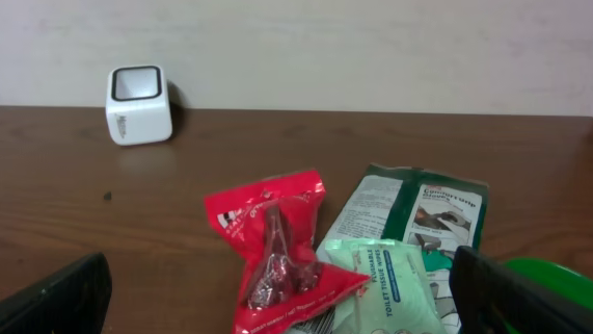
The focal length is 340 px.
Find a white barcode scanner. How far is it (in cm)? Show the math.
Pixel: (138, 103)
Edge pixels: (104, 108), (170, 102)
Apparent size = √((170 − 104)² + (108 − 102)²) = 66 px
Actual size ≈ 8.8 cm
Depth = focal length × actual size ÷ apparent size = 340 × 8.8 ÷ 66 = 45.3 cm
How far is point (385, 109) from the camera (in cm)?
60.3
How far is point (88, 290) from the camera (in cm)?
7.7
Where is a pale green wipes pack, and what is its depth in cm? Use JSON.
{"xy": [387, 289], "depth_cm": 23.8}
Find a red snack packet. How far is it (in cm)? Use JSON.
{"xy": [277, 247], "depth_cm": 24.9}
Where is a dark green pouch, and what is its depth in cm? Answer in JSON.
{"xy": [419, 210], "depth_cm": 33.4}
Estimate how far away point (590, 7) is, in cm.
50.1
